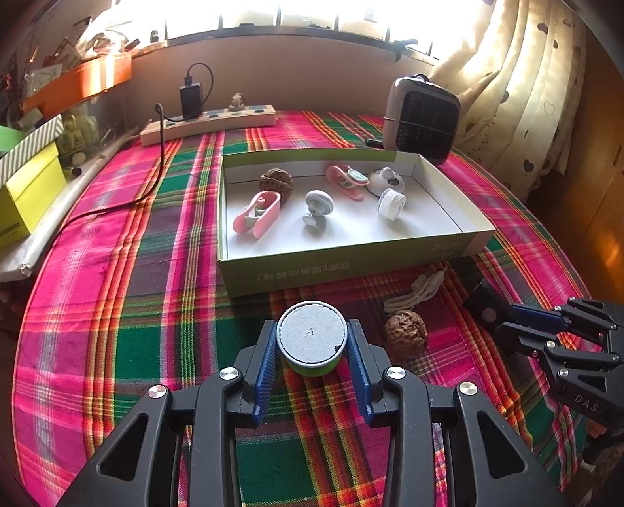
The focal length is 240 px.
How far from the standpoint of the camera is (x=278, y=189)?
0.210 meters

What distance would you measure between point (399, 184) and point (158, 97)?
584mm

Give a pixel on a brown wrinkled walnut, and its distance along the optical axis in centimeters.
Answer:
[406, 336], 12.2 centimeters

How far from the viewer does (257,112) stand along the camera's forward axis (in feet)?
1.225

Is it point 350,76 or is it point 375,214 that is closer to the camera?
point 375,214

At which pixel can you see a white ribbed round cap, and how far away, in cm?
[392,203], 20.7 cm

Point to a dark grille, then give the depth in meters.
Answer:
[424,118], 0.286 meters

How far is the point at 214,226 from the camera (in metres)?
0.197

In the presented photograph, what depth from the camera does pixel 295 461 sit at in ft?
0.293

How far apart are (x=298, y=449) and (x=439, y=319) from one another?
5.06 inches

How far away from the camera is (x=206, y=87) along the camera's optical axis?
442 mm

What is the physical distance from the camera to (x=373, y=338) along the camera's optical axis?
0.143 metres

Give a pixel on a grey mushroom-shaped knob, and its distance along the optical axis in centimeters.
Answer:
(319, 205), 20.0 centimeters

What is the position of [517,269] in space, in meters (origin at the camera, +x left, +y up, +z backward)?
(-0.234, -0.015, -0.204)

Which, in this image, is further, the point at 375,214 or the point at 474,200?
the point at 474,200

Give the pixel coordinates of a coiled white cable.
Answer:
(416,294)

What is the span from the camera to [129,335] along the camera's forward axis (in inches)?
4.81

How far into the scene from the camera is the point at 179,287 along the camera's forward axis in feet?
0.502

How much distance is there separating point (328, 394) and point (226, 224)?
151 mm

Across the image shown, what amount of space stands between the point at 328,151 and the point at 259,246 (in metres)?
0.135

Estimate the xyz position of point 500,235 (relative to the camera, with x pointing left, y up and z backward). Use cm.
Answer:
(-24.0, 2.6, -24.3)

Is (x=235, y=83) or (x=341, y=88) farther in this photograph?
(x=341, y=88)
